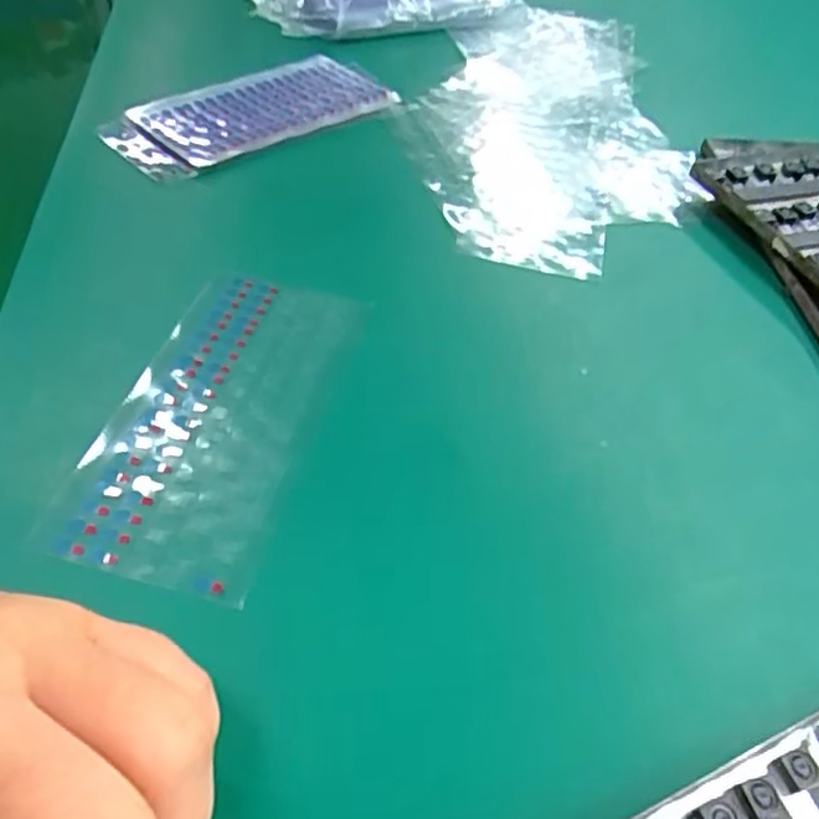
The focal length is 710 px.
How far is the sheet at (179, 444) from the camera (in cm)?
23.6
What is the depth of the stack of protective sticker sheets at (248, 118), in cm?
37.0
